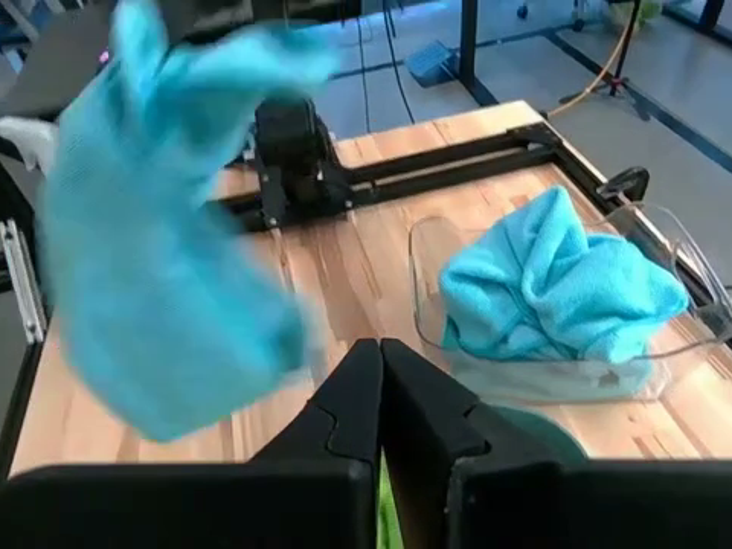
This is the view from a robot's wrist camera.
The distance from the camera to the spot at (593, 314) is 0.42 meters.
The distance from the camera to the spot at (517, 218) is 0.49 meters.
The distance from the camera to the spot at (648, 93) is 2.48 meters.
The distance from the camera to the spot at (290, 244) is 0.67 meters.
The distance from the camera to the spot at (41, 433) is 0.50 meters.
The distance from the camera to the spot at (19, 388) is 0.54 meters.
